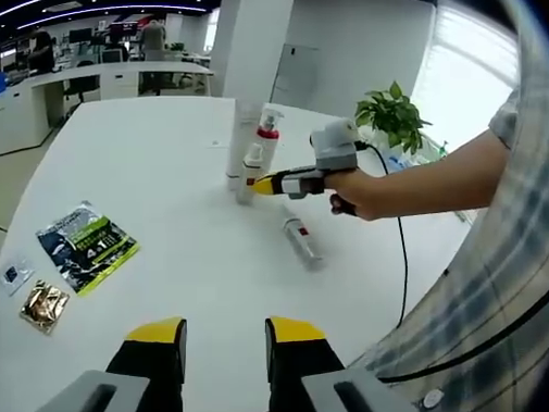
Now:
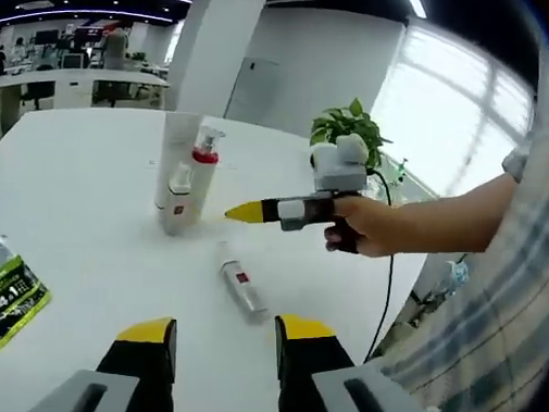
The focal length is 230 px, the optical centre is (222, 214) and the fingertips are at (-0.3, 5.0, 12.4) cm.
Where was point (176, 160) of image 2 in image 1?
[247, 137]
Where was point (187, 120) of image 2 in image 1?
[248, 103]
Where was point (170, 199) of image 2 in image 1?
[243, 172]
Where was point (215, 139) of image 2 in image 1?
[276, 119]
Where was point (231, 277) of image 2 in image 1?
[293, 232]
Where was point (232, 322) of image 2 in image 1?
[293, 270]
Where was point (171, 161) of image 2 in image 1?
[242, 138]
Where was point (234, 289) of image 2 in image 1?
[297, 241]
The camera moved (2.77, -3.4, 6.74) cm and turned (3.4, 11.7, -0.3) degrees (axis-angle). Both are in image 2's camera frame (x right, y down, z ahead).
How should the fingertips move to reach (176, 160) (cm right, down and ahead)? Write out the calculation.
Same point in image 1: (247, 137)
Lens distortion: too large to triangulate
Depth by eye ≈ 31.9 cm
Right of the camera ≈ -6.5 cm
Down from the camera ≈ -7.7 cm
From the fingertips = (right, down, depth) − fingertips = (-6.5, -7.7, 31.9) − (-0.3, 5.0, 12.4) = (-6.2, -12.7, 19.5) cm
Is that point where the fingertips would close? no
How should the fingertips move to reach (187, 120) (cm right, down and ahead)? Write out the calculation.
Same point in image 1: (248, 103)
Lens distortion: too large to triangulate
Depth by eye ≈ 29.5 cm
Right of the camera ≈ -4.8 cm
Down from the camera ≈ -13.0 cm
From the fingertips = (right, down, depth) − fingertips = (-4.8, -13.0, 29.5) − (-0.3, 5.0, 12.4) = (-4.5, -18.0, 17.1) cm
Is that point where the fingertips would close? no
